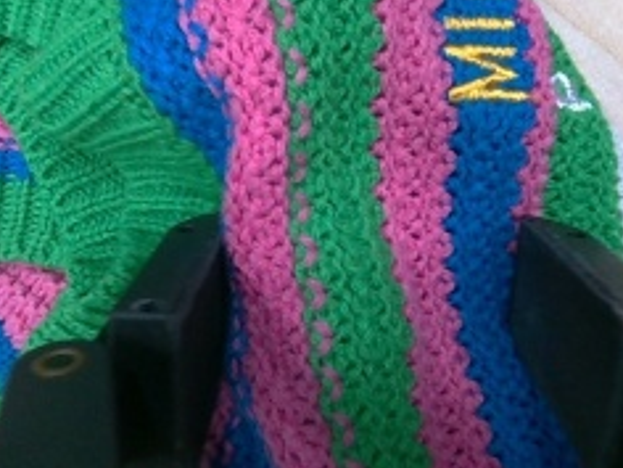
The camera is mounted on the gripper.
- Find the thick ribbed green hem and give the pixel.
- <40, 136>
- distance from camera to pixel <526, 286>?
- 84 mm.
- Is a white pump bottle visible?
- No.
